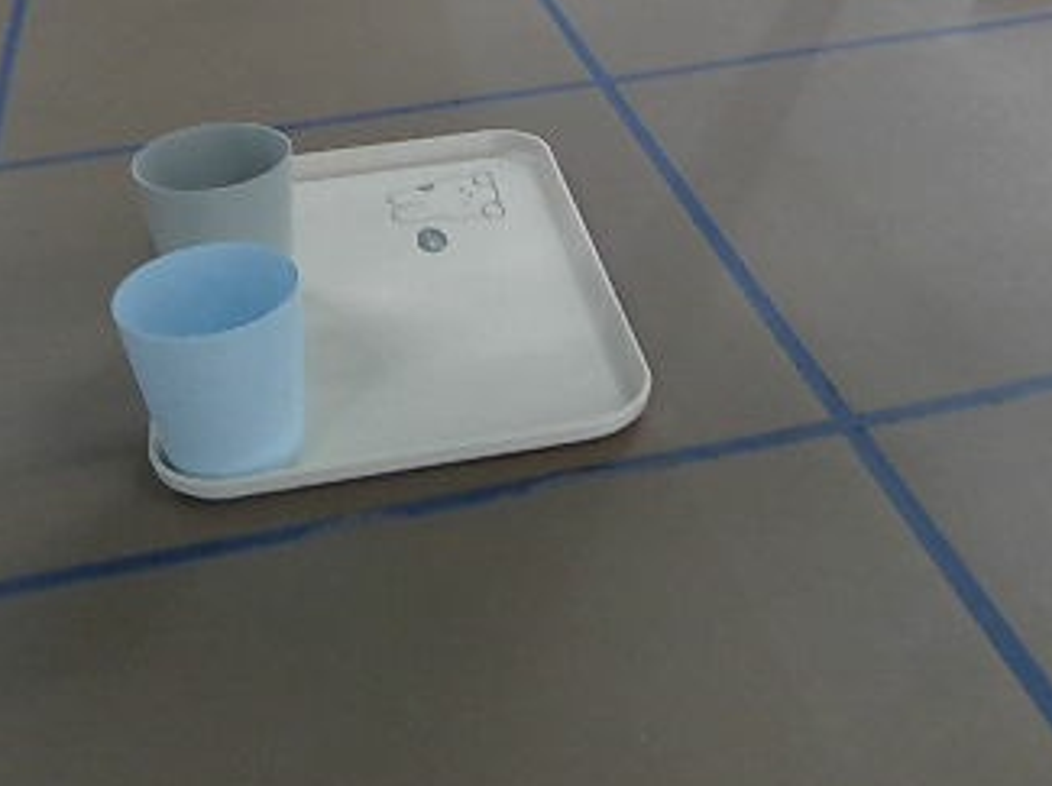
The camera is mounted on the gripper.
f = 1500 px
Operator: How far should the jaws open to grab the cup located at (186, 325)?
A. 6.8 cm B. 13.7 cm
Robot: A
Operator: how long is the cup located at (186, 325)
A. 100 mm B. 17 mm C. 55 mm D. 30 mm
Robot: A
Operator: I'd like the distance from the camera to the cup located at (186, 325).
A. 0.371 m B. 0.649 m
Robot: B
